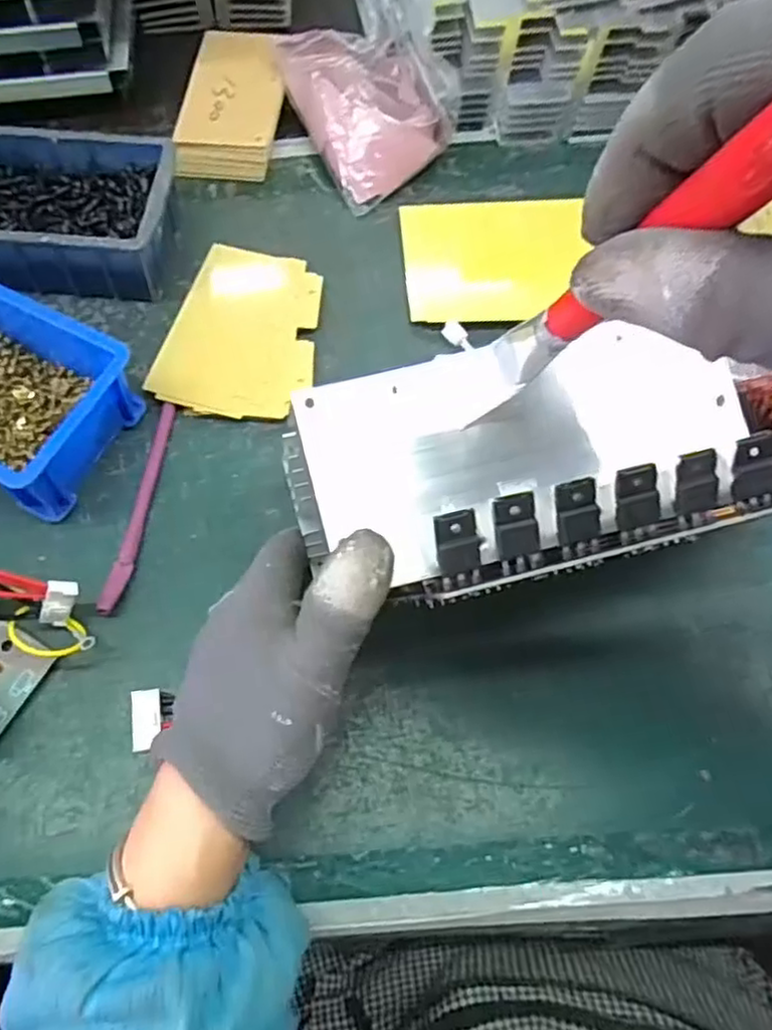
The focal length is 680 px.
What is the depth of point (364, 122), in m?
0.456
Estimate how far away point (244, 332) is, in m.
0.417
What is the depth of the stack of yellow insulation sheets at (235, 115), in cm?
49.3
